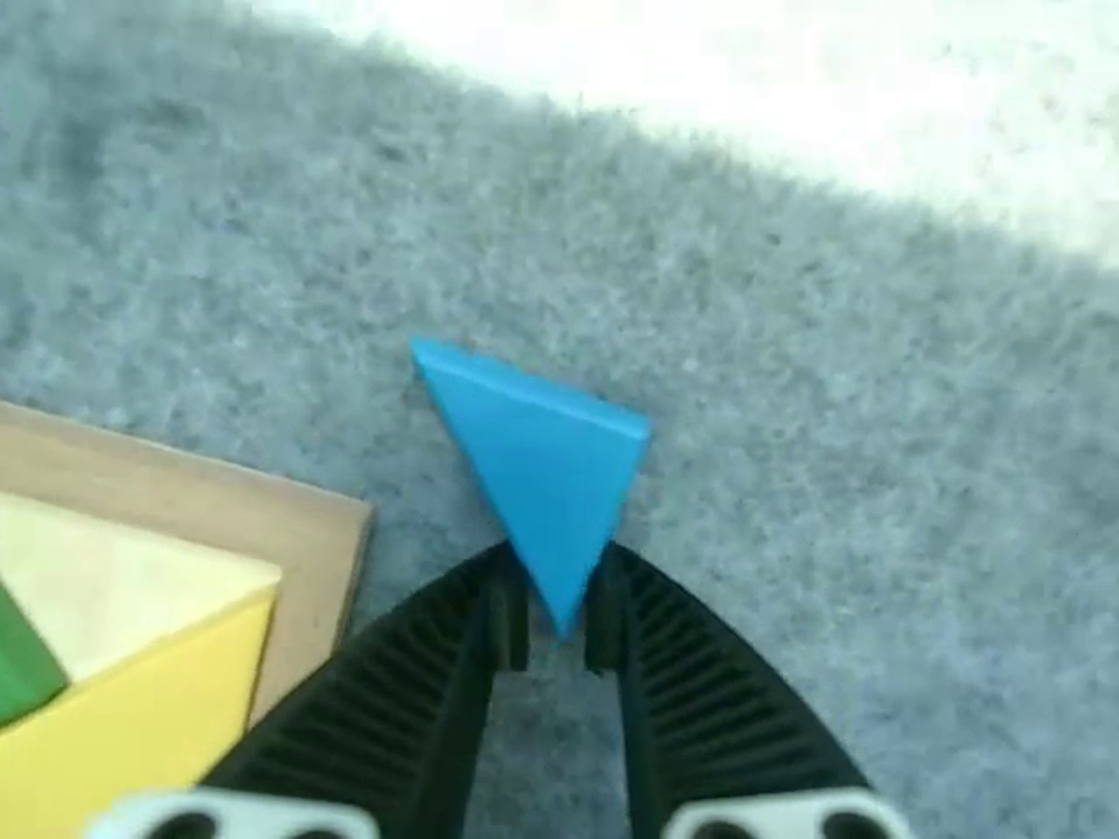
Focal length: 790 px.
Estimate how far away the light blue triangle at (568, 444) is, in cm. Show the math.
True size: about 2.2 cm
Edge pixels: (483, 490), (631, 411)
Size in the image = sqrt((631 - 483)^2 + (490 - 411)^2) = 168 px
Distance = focal length * true size / size in the image = 790 * 2.2 / 168 = 10.3 cm
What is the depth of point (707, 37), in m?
0.101
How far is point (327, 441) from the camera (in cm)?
11.4
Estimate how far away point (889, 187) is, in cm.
10.5
